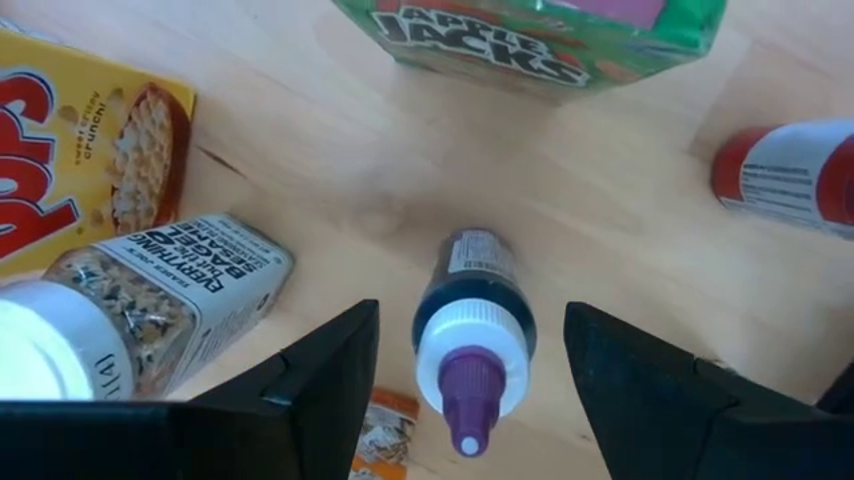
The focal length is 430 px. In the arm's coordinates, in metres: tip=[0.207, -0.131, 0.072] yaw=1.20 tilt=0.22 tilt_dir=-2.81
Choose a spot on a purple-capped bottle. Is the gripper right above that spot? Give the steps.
Purple-capped bottle: at (473, 327)
Where the gripper would land: (470, 319)
Gap right in the picture ~ 0.002 m
Gap up in the picture ~ 0.002 m
Picture right, in the arm's axes = (cos(yaw), sin(yaw)) = (cos(1.20), sin(1.20)) = (0.362, 0.932)
Picture up, in the arm's axes = (-sin(yaw), cos(yaw)) = (-0.932, 0.362)
Move = gap right * picture right + gap up * picture up = 0.002 * (0.362, 0.932) + 0.002 * (-0.932, 0.362) = (-0.001, 0.003) m
Goal = tip + move = (0.207, -0.131) + (-0.001, 0.003) = (0.206, -0.128) m
Length of the move = sqrt((-0.001)**2 + 0.003**2) = 0.003 m
Lined up (within 0.02 m)? 0.003 < 0.02, so yes
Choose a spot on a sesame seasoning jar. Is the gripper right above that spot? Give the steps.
Sesame seasoning jar: at (150, 298)
Where the gripper would land: (470, 319)
Gap right in the picture ~ -0.092 m
Gap up in the picture ~ 0.002 m
Picture right, in the arm's axes = (cos(yaw), sin(yaw)) = (cos(1.20), sin(1.20)) = (0.362, 0.932)
Picture up, in the arm's axes = (-sin(yaw), cos(yaw)) = (-0.932, 0.362)
Move = gap right * picture right + gap up * picture up = -0.092 * (0.362, 0.932) + 0.002 * (-0.932, 0.362) = (-0.035, -0.085) m
Goal = tip + move = (0.207, -0.131) + (-0.035, -0.085) = (0.172, -0.216) m
Length of the move = sqrt((-0.035)**2 + (-0.085)**2) = 0.092 m
Lined up (within 0.02 m)? 0.092 >= 0.02, so no
